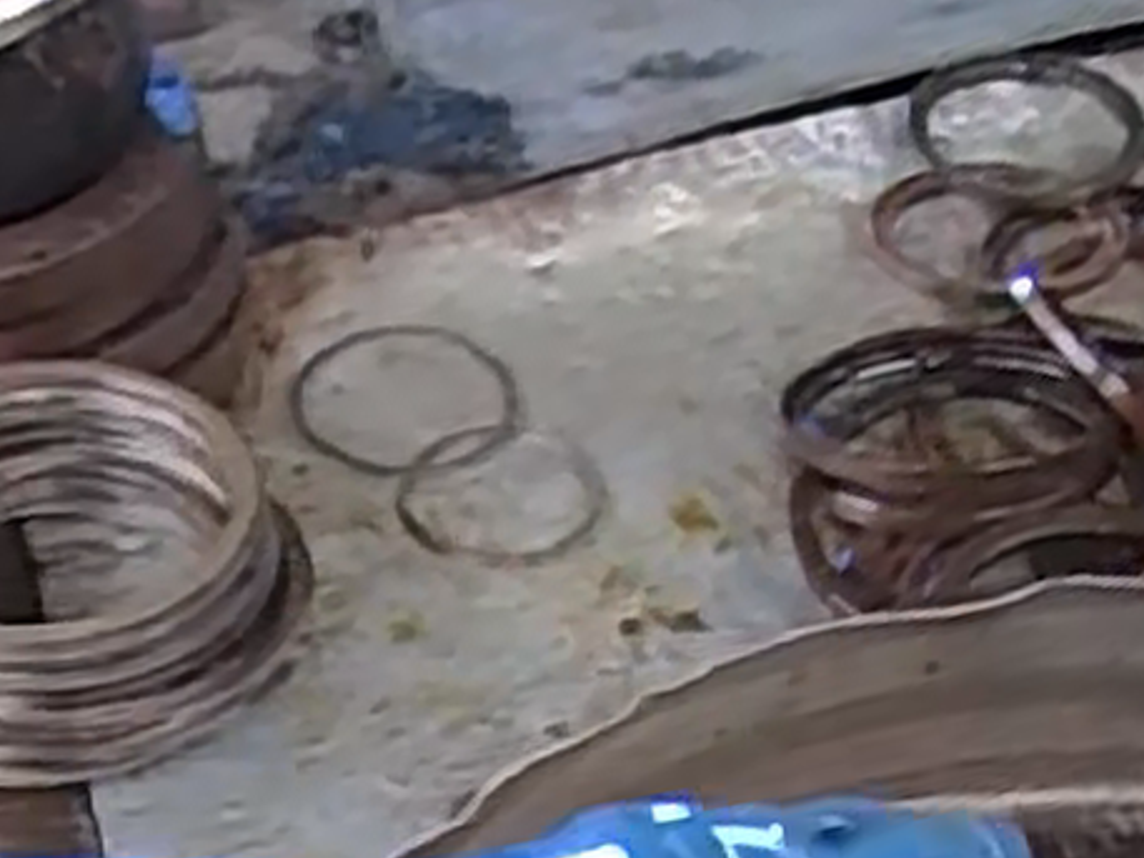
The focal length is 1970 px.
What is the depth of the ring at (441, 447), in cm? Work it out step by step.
Endpoints: (287, 414), (519, 386)
Actual size ≈ 13.9 cm
Size in pixels = √((519 − 287)² + (414 − 386)²) = 234 px
Distance from the camera = focal length × actual size / size in pixels = 1970 × 13.9 / 234 = 117.0 cm
